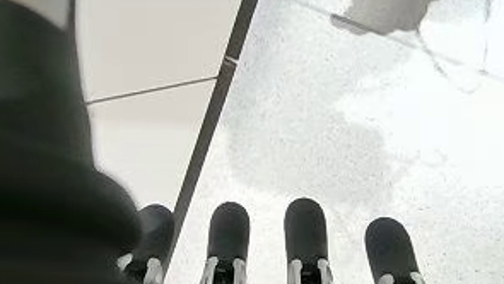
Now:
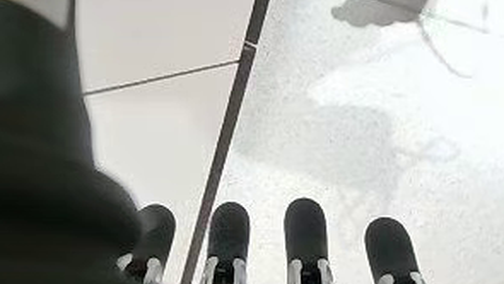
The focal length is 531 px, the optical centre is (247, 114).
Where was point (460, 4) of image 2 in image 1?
[439, 35]
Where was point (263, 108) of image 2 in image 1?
[241, 123]
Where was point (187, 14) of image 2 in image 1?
[167, 32]
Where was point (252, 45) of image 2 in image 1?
[232, 60]
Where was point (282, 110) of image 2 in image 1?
[259, 126]
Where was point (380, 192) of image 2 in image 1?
[350, 213]
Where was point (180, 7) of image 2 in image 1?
[160, 25]
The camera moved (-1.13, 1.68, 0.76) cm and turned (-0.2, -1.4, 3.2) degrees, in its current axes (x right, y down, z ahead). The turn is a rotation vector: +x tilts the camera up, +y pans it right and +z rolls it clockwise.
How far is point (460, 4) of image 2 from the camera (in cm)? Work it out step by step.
Same point in image 1: (439, 35)
Lens distortion: small
Corrected for the turn = (439, 35) rotated by (0.2, 1.4, -3.2) degrees = (449, 21)
Parallax in y = 21 - 4 = 17 px
Pixels from centre = 21 - 114 = -93 px
Depth = (focal length × move down - pixels from centre × move ahead) / parallax = (531 × 1.68 - (-93) × 0.76) / 17 = (892.08 - (-70.68)) / 17 = 962.76 / 17 = 56.6 cm
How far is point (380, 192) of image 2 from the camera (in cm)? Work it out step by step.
Same point in image 1: (350, 213)
Lens distortion: small
Corrected for the turn = (350, 213) rotated by (0.2, 1.4, -3.2) degrees = (369, 205)
Parallax in y = 205 - 192 = 13 px
Pixels from centre = 205 - 114 = 91 px
Depth = (focal length × move down - pixels from centre × move ahead) / parallax = (531 × 1.68 - 91 × 0.76) / 13 = (892.08 - 69.16) / 13 = 822.92 / 13 = 63.3 cm
